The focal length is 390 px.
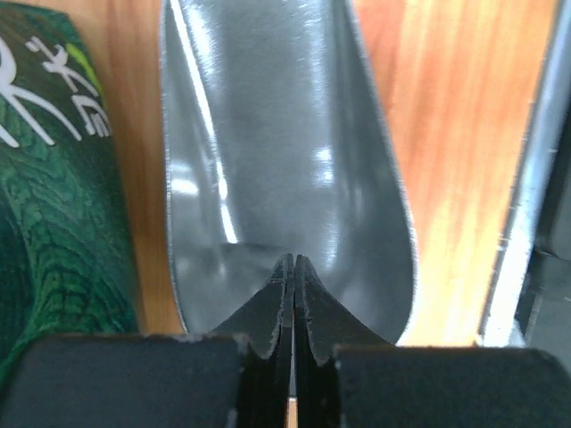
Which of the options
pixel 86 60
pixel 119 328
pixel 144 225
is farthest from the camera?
pixel 144 225

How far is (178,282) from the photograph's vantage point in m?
0.163

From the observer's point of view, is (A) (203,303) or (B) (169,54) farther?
(A) (203,303)

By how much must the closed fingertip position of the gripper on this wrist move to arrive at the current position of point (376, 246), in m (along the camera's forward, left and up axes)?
(0.011, -0.035, 0.005)

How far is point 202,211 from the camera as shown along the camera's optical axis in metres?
0.159

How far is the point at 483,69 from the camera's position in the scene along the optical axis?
0.146 m

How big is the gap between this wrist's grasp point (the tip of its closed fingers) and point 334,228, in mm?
25

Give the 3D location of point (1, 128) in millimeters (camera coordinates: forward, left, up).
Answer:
(82, 60, 18)

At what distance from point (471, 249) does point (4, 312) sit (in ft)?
0.524

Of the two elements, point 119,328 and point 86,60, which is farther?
point 86,60

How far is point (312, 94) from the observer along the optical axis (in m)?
0.150

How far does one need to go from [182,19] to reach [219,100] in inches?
1.22

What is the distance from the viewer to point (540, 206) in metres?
0.157

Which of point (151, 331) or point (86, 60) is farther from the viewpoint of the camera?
point (151, 331)

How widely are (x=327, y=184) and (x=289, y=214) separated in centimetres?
2.0

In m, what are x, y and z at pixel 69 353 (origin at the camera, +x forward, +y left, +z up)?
(0.032, 0.018, -0.012)

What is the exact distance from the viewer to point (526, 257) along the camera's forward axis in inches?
6.40

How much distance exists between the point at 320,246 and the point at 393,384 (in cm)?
13.4

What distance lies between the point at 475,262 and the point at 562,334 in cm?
5.4

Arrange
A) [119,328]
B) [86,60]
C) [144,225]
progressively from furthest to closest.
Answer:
[144,225]
[86,60]
[119,328]

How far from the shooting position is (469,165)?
155 mm

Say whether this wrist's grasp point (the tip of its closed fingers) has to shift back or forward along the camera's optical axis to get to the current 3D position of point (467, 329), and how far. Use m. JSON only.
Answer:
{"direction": "forward", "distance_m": 0.022}

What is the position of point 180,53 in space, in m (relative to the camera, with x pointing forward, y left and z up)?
(0.145, 0.039, 0.060)

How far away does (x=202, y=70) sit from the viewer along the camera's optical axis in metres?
0.148

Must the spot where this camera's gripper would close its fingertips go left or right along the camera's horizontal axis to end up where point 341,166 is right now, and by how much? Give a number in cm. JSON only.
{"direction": "right", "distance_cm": 1.9}

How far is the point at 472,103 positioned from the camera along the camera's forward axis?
0.490 ft

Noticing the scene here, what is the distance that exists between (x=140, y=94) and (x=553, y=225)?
0.172m
